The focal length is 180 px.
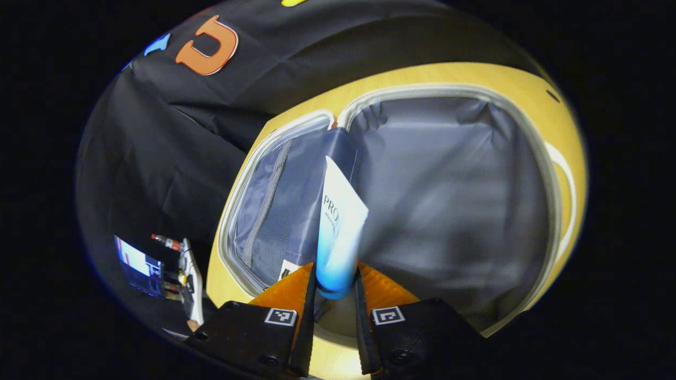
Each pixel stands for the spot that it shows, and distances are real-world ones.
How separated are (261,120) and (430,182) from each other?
64.6 cm

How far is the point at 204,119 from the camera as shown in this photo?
0.529 m

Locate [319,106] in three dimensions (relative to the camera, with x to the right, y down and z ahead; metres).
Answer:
(-0.047, -0.240, 0.383)

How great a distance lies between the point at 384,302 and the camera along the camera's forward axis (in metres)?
0.072

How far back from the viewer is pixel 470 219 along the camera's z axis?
123 millimetres

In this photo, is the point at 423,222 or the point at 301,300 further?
the point at 423,222

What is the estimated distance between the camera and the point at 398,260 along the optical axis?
143mm

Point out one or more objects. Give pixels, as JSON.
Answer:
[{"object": "open suitcase", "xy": [532, 158]}]

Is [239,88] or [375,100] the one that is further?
[239,88]

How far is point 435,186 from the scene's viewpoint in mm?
157

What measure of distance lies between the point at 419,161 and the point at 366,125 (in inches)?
3.41

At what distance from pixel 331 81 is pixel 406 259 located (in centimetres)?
47.7

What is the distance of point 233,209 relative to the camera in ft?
0.852

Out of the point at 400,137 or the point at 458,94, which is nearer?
the point at 458,94

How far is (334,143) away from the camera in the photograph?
6.75 inches

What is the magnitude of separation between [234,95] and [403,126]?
1.897ft

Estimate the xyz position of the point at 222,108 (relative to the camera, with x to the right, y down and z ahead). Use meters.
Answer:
(-0.461, -0.373, 0.490)

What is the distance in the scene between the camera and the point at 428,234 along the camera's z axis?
0.141 metres
